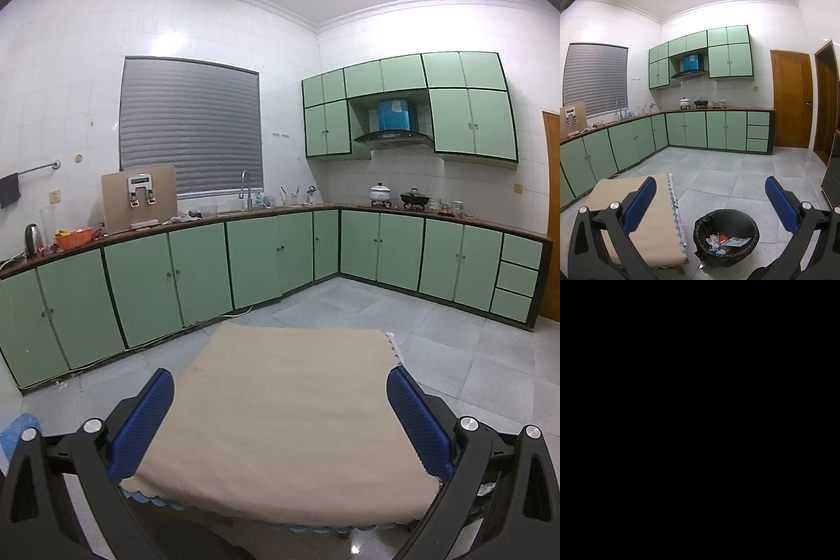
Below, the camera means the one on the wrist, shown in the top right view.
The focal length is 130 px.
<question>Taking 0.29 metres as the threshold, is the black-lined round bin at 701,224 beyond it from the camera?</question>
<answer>yes</answer>
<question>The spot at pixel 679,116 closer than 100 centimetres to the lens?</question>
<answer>no</answer>
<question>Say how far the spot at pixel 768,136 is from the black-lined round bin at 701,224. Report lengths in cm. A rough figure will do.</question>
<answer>Best guess: 180 centimetres.</answer>
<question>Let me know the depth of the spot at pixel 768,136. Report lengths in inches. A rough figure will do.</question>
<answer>It's about 76 inches away.</answer>
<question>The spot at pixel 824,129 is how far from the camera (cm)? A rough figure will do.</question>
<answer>I'd say 169 centimetres.</answer>
